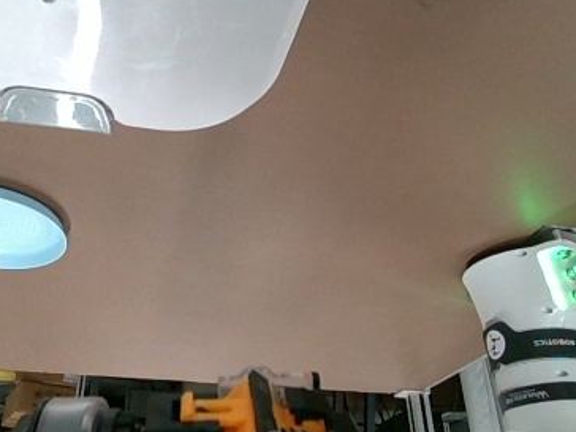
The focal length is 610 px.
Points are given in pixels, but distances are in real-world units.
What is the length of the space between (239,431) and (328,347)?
99.8 cm

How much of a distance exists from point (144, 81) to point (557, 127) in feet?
1.453

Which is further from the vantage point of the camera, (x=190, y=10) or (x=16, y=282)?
(x=16, y=282)

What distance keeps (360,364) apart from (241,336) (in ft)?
0.918

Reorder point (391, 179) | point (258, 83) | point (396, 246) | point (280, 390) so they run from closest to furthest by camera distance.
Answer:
point (280, 390) < point (258, 83) < point (391, 179) < point (396, 246)

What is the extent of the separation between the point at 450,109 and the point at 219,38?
33.7cm

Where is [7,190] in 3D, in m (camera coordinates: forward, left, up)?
(0.646, 0.309, 0.028)

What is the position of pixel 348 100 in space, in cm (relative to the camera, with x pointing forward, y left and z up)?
(56.2, -5.4, 10.5)

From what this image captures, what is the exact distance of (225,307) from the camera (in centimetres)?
94.7

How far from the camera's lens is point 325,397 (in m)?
0.150

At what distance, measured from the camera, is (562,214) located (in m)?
0.752

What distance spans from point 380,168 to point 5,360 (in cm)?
85.8

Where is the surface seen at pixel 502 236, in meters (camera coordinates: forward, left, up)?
(0.791, -0.265, -0.025)

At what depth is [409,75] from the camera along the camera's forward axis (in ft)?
1.772

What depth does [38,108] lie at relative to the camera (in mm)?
330

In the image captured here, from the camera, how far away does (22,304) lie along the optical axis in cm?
90.8

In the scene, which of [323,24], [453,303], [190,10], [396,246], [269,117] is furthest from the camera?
[453,303]

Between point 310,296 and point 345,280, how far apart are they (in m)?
0.070

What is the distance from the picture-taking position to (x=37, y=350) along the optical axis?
42.53 inches

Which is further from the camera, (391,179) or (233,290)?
(233,290)

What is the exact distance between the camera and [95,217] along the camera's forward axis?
708 millimetres

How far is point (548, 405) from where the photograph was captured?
2.312 ft

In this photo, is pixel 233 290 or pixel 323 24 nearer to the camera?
pixel 323 24
